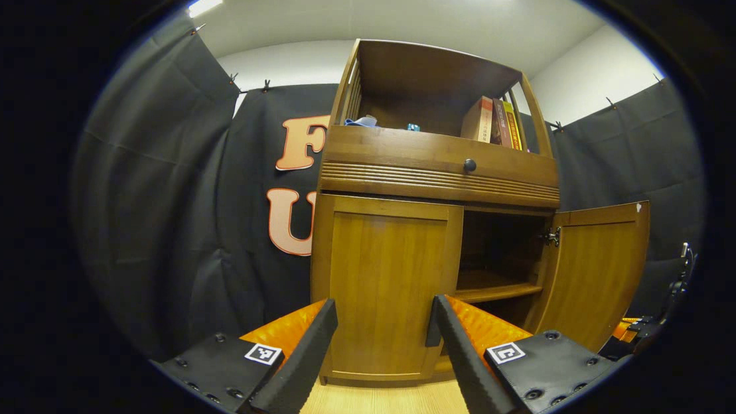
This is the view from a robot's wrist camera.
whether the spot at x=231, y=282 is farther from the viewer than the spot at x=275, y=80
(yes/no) No.
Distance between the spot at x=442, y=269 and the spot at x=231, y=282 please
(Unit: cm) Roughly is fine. 92
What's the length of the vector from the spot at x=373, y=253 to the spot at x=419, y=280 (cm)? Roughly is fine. 11
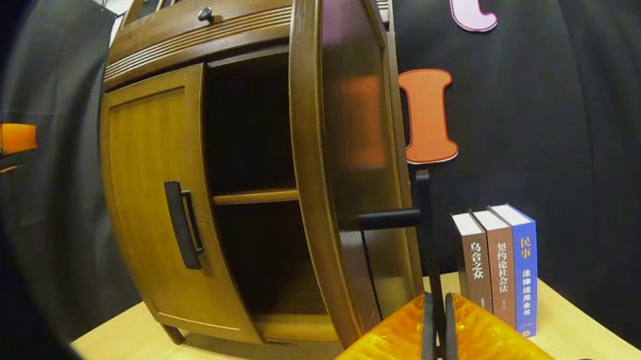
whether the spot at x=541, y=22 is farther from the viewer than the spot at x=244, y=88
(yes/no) Yes.
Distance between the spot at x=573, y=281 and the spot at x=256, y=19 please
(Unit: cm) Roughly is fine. 121
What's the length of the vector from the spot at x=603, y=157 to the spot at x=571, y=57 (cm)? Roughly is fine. 42
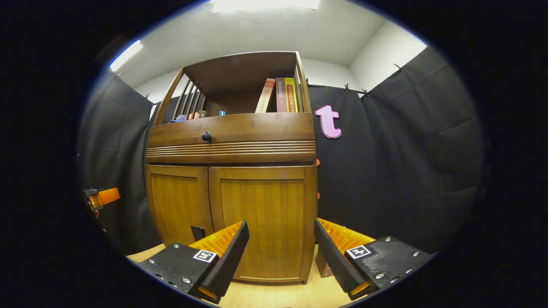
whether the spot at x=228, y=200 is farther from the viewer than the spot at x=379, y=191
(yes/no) No.
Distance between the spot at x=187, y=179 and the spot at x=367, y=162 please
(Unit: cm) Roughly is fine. 106
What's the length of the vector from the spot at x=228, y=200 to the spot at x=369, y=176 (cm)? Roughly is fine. 94
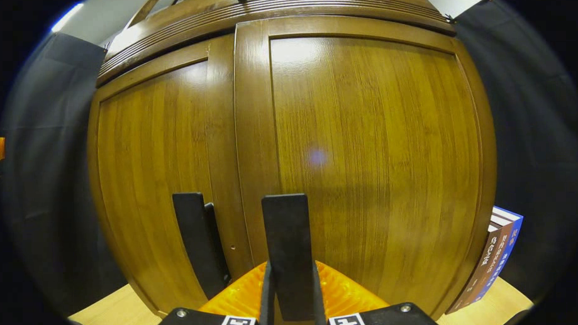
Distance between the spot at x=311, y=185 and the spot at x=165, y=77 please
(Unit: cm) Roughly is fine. 22
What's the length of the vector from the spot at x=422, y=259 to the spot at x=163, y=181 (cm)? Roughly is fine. 33
